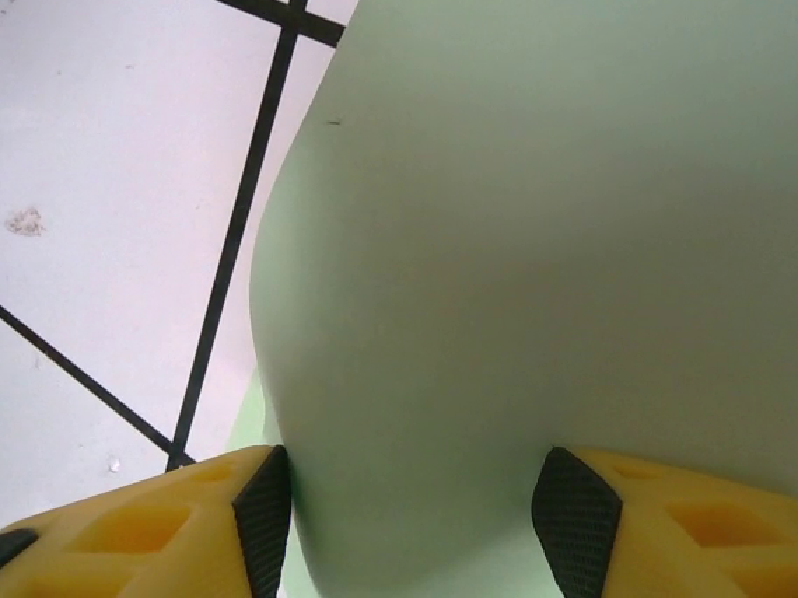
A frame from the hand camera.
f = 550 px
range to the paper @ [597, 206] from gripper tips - 5 centimeters
